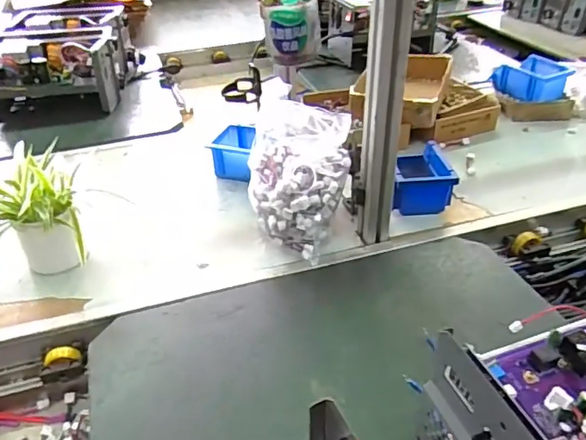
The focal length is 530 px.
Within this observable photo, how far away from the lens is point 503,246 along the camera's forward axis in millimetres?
895

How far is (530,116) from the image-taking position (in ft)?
3.852

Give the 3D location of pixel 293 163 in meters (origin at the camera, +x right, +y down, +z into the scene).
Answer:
(0.000, -0.083, 0.777)

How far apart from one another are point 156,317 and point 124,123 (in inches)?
25.91

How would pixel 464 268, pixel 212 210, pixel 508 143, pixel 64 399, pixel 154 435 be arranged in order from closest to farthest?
pixel 154 435, pixel 64 399, pixel 464 268, pixel 212 210, pixel 508 143

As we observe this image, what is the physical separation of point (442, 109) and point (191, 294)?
70.0 centimetres

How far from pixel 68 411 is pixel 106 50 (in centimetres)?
84.0

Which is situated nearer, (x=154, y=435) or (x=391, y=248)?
(x=154, y=435)

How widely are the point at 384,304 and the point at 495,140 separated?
56.0 cm

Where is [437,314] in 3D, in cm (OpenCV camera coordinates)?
(18.7, 12.3, 68.9)

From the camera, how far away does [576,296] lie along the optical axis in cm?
80.3

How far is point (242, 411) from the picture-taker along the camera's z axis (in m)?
0.611

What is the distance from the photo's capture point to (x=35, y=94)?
122.5 cm

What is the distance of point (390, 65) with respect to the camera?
672 mm

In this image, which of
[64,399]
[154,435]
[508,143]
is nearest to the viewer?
[154,435]

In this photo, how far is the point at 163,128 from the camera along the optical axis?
120.4 cm

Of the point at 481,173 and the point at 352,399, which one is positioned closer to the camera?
the point at 352,399

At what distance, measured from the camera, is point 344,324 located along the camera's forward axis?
0.695 meters

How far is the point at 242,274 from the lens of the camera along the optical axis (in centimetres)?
78.7

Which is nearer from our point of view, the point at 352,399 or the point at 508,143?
the point at 352,399

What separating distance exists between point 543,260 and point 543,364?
0.433 metres

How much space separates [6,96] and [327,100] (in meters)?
0.738

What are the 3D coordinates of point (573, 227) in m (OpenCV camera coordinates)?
(0.484, 0.013, 0.922)
